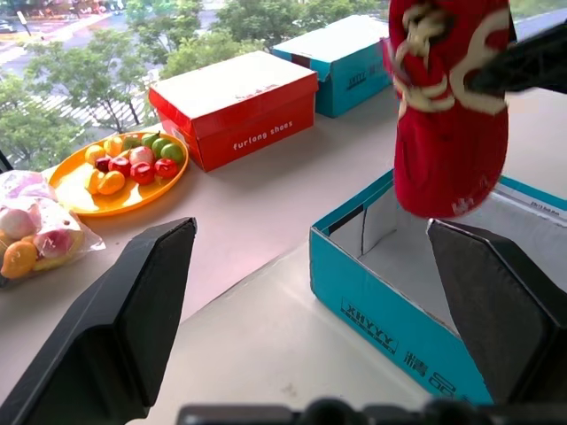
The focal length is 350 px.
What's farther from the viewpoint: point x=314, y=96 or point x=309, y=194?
Point x=314, y=96.
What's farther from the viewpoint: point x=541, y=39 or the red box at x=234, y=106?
The red box at x=234, y=106.
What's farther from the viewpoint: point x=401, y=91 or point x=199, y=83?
Point x=199, y=83.
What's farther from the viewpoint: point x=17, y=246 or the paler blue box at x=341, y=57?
The paler blue box at x=341, y=57.
